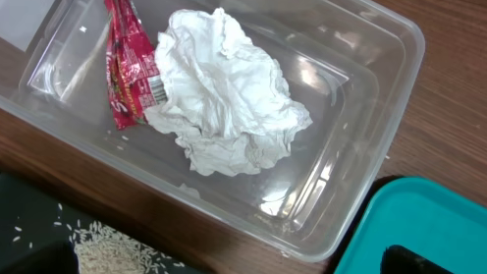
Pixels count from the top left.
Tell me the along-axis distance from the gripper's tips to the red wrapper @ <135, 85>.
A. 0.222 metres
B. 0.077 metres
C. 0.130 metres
A
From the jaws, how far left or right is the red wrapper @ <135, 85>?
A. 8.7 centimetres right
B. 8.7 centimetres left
B
